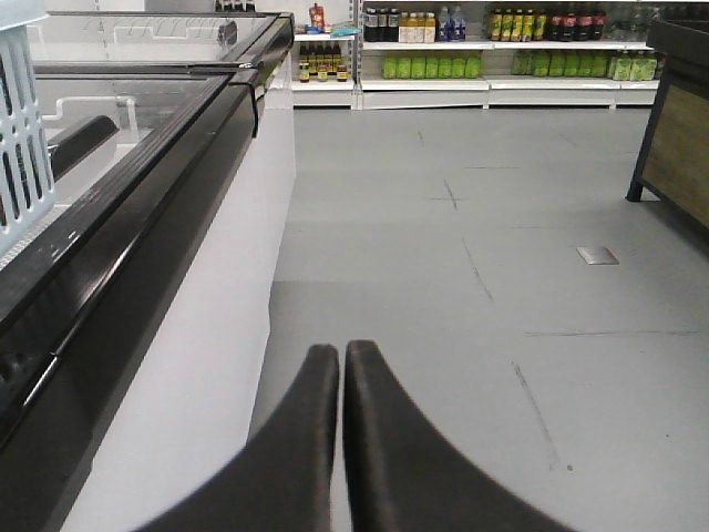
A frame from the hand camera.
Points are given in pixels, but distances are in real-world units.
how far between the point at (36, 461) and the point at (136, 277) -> 14.3 cm
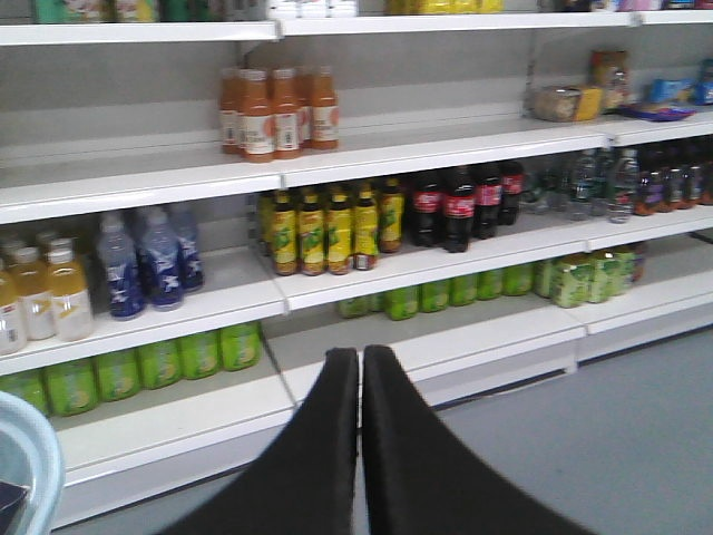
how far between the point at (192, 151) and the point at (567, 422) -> 122.1 cm
